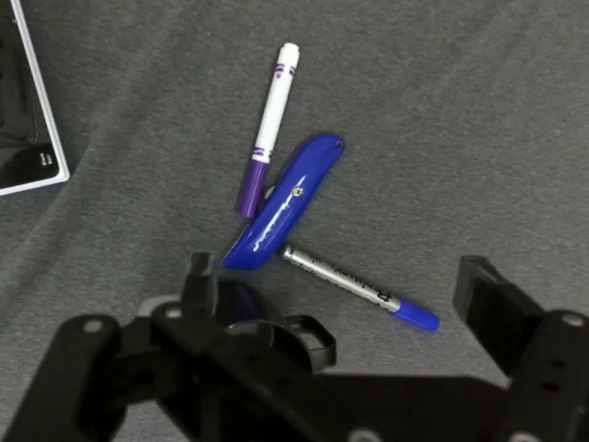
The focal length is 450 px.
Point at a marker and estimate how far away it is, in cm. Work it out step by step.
Position in the image: (290, 52)
Edges: (245, 217), (291, 44)
Apparent size = sqrt((291 - 245)^2 + (217 - 44)^2) = 179 px
Real size: about 14.0 cm
Depth = focal length * real size / apparent size = 450 * 14.0 / 179 = 35.2 cm
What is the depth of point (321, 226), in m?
0.392
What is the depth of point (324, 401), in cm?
7.6
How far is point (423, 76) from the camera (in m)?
0.396
